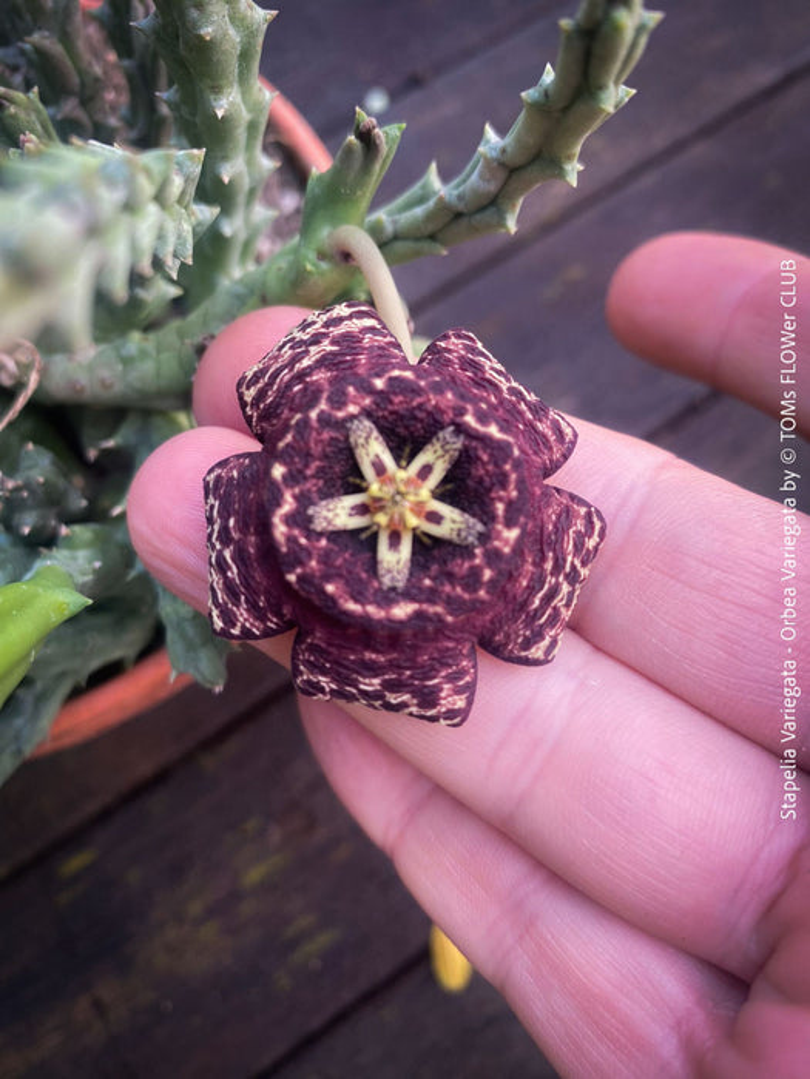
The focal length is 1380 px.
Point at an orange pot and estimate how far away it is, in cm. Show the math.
Pixel: (156, 666)
Edge pixels: (94, 734), (292, 105)
Span in pixels = √((292 − 94)² + (734 − 105)²) = 659 px
Actual span ≈ 14.0 cm
Distance from the camera = focal length × actual span ÷ span in pixels = 1380 × 14.0 ÷ 659 = 29.3 cm
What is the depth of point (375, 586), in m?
0.218
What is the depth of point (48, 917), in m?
0.331
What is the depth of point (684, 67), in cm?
36.7
